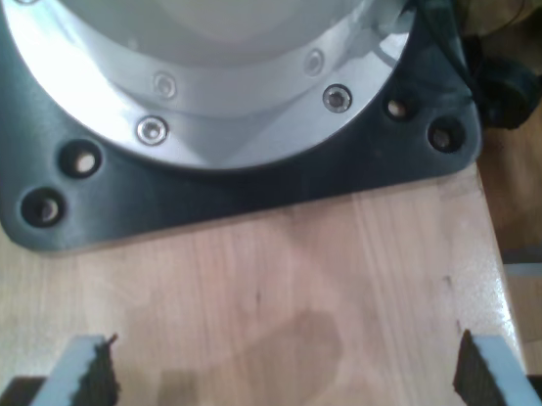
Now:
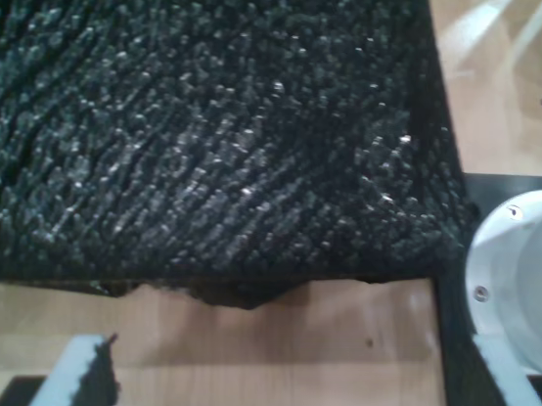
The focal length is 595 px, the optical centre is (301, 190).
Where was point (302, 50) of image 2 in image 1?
out of view
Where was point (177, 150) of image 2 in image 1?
out of view
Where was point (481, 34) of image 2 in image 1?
out of view
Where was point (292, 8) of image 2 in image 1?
out of view
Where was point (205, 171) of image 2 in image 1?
out of view
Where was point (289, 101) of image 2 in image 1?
out of view
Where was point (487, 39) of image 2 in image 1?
out of view
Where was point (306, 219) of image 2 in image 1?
out of view
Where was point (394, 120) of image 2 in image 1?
out of view
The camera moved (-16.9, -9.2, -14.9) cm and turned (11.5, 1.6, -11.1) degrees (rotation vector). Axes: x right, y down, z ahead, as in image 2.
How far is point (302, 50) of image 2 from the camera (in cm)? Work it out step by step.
Same point in image 1: out of view, so can't triangulate
Depth ≈ 26.1 cm
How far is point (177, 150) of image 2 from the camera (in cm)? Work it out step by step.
Same point in image 1: out of view, so can't triangulate
Depth ≈ 23.2 cm
